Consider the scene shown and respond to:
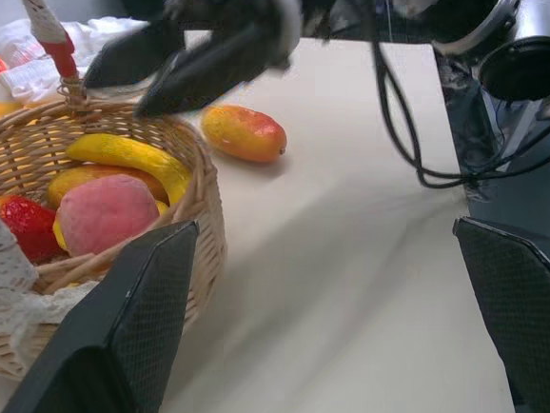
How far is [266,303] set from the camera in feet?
0.90

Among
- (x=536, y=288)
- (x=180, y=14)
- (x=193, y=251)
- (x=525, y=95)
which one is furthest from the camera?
(x=525, y=95)

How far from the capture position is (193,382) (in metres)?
0.23

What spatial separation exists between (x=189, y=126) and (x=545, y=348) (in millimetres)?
255

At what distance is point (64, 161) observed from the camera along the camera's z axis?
1.064 ft

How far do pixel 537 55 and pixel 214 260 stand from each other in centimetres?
26.4

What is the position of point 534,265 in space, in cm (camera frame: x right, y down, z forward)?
(4.9, 1.1, 6.9)

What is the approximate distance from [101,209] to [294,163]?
20.9cm

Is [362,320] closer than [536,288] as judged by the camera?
No

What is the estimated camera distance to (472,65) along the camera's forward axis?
11.24 inches

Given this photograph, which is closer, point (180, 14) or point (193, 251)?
point (193, 251)

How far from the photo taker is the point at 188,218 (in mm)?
203

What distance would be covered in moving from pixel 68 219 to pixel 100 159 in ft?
0.33

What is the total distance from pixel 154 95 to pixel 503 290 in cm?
14.9

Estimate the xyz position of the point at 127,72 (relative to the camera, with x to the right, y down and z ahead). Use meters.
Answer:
(-0.085, -0.078, 0.217)

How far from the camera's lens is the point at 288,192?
36.0 cm

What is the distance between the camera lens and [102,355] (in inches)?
2.21

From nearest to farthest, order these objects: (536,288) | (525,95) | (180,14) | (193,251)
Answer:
(536,288) < (193,251) < (180,14) < (525,95)

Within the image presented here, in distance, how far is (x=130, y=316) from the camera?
62 millimetres

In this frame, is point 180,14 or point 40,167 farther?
point 40,167

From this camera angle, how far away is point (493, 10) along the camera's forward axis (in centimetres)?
25.5

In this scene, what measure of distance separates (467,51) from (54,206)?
1.124ft

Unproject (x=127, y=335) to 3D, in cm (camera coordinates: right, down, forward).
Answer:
(-2.4, 2.1, 6.1)
